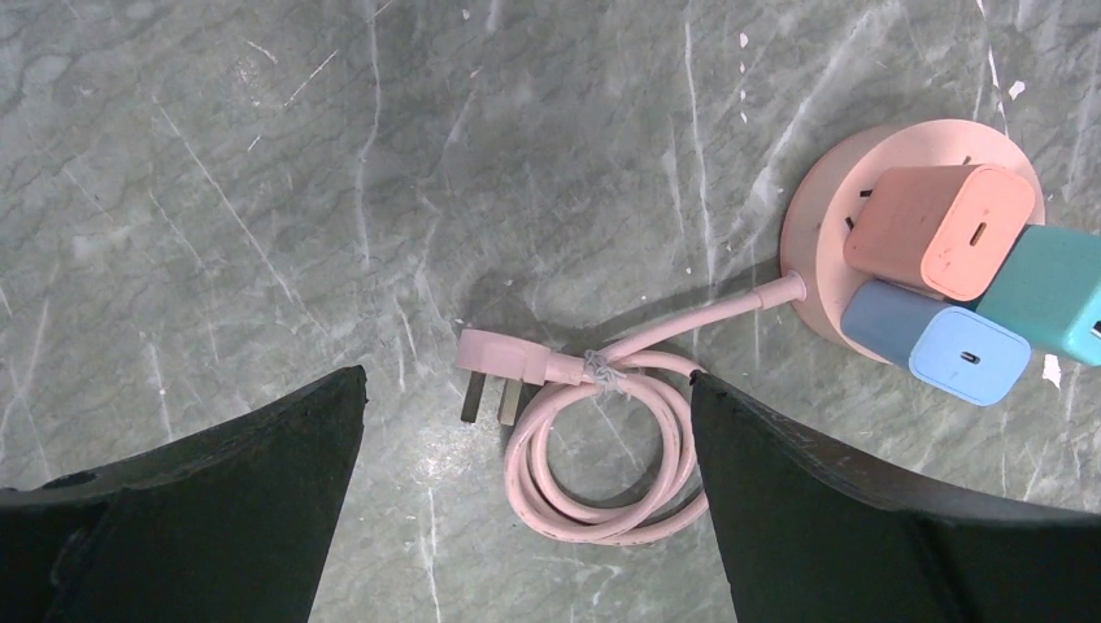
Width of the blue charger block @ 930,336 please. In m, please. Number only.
0.026
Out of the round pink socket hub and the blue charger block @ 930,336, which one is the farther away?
round pink socket hub
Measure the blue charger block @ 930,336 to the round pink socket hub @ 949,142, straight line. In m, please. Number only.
0.084
